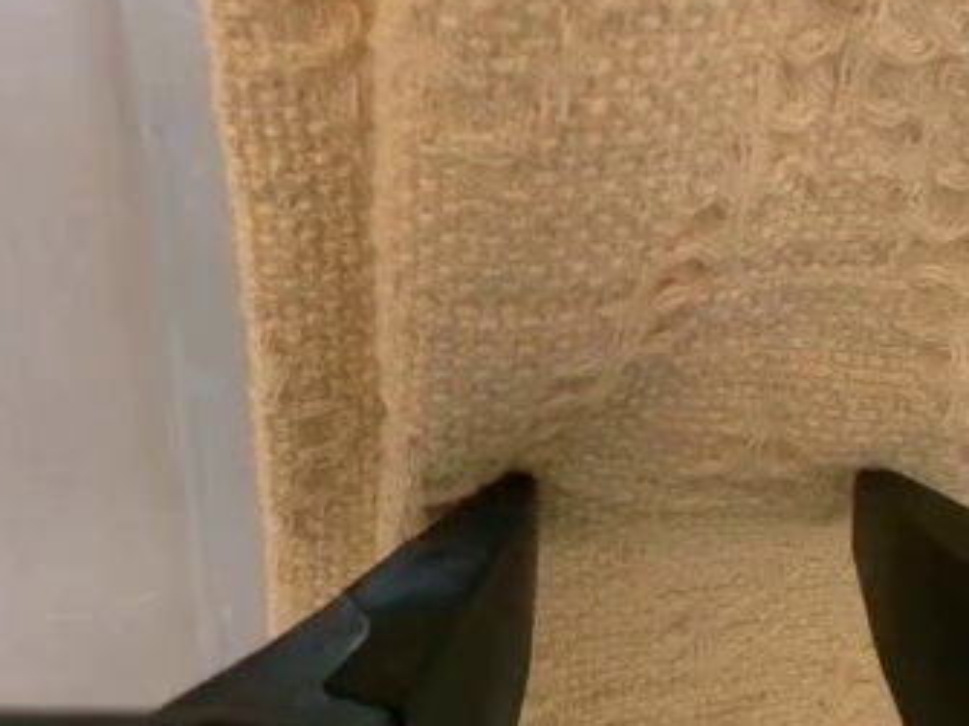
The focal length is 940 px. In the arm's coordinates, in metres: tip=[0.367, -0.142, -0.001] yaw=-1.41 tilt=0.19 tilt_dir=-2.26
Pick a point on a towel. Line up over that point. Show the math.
Towel: at (672, 472)
Spot straight below the gripper: (683, 507)
Error right in the picture ≈ -0.002 m
Error up in the picture ≈ 0.005 m
Picture right, in the arm's axes = (cos(yaw), sin(yaw)) = (cos(-1.41), sin(-1.41)) = (0.160, -0.987)
Picture up, in the arm's axes = (-sin(yaw), cos(yaw)) = (0.987, 0.160)
Move = error right · picture right + error up · picture up = -0.002 · (0.160, -0.987) + 0.005 · (0.987, 0.160) = (0.005, 0.003) m
New position = tip + move = (0.367, -0.142) + (0.005, 0.003) = (0.372, -0.139) m
Length of the move = √(0.005² + 0.003²) = 0.006 m
Already lined up (within 0.02 m)? 0.006 < 0.02, so yes
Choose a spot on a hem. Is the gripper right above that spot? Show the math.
Hem: at (302, 282)
Spot straight below the gripper: (683, 507)
Error right in the picture ≈ -0.041 m
Error up in the picture ≈ 0.031 m
Picture right, in the arm's axes = (cos(yaw), sin(yaw)) = (cos(-1.41), sin(-1.41)) = (0.160, -0.987)
Picture up, in the arm's axes = (-sin(yaw), cos(yaw)) = (0.987, 0.160)
Move = error right · picture right + error up · picture up = -0.041 · (0.160, -0.987) + 0.031 · (0.987, 0.160) = (0.024, 0.045) m
New position = tip + move = (0.367, -0.142) + (0.024, 0.045) = (0.391, -0.097) m
Length of the move = √(0.024² + 0.045²) = 0.051 m
Lined up (within 0.02 m)? 0.051 ≥ 0.02, so no
